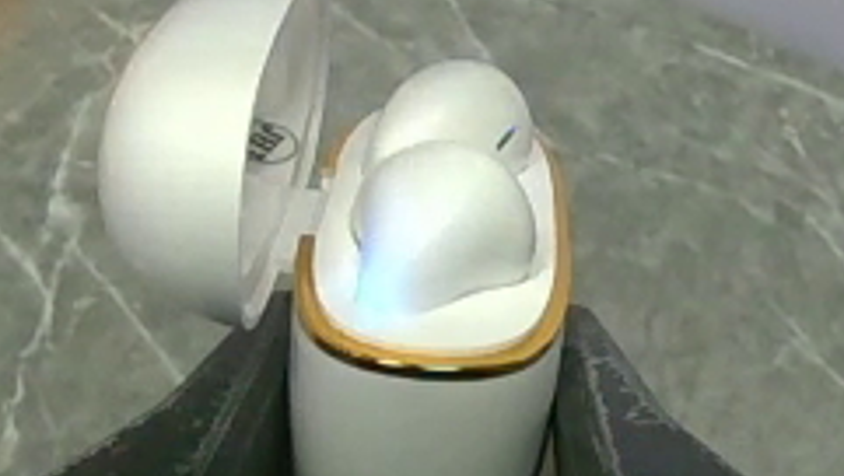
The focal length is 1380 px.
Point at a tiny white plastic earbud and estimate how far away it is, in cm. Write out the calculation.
Pixel: (446, 222)
Opposite edges: (363, 248), (522, 195)
Apparent size = √((522 − 363)² + (248 − 195)²) = 168 px
Real size ≈ 1.4 cm
Distance from the camera = focal length × real size ÷ apparent size = 1380 × 1.4 ÷ 168 = 11.5 cm
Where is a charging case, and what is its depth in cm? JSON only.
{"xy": [422, 421], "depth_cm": 10.5}
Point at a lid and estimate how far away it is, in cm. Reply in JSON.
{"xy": [222, 92], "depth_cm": 11.7}
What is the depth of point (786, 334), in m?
0.552
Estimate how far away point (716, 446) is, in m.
0.495
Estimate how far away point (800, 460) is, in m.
0.495
